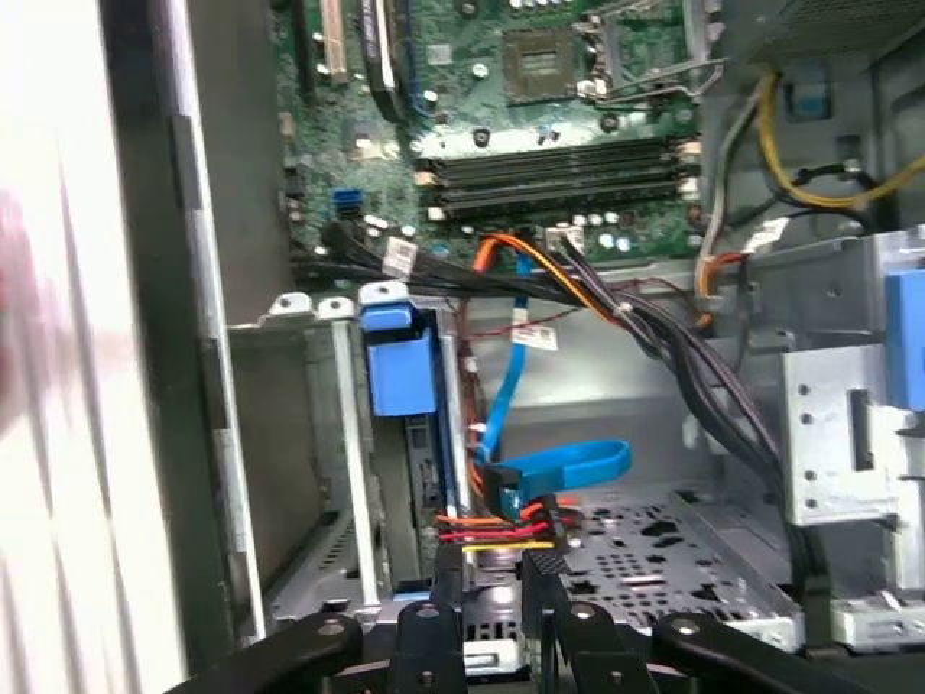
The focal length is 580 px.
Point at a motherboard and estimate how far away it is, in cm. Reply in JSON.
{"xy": [444, 123], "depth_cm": 33.8}
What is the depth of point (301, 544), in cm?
30.2
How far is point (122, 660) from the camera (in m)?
0.390
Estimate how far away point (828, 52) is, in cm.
29.9
